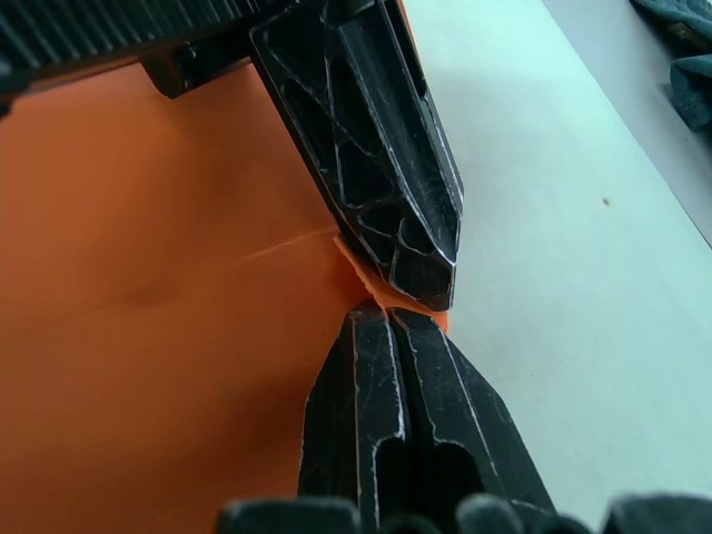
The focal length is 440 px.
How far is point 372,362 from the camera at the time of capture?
0.231 feet

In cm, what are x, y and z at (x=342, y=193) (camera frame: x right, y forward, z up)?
(-0.3, 9.2, 1.5)

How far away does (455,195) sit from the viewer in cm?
9.5

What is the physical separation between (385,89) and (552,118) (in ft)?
0.546

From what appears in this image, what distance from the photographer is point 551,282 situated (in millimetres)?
159

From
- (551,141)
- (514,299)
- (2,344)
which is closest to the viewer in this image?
(2,344)

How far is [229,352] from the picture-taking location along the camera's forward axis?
0.097 metres

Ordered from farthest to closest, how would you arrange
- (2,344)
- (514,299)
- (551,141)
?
(551,141) → (514,299) → (2,344)

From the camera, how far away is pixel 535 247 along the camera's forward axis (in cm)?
16.5

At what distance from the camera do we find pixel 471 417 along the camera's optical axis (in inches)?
2.45

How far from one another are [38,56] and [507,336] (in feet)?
0.427

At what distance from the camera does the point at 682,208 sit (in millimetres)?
228

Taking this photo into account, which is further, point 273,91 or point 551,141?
point 551,141

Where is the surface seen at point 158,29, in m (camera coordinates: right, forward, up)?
(-0.028, 0.061, 0.033)

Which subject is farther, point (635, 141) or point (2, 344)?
point (635, 141)

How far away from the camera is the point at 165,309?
9.9cm

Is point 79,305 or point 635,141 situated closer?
point 79,305

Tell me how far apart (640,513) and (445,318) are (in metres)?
0.075

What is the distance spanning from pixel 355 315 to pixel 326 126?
0.124ft

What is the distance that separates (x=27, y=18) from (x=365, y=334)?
66 millimetres

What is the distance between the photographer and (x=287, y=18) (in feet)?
0.253

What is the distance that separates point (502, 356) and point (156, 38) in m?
0.118

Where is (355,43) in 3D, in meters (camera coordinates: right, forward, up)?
(0.000, 0.077, 0.039)
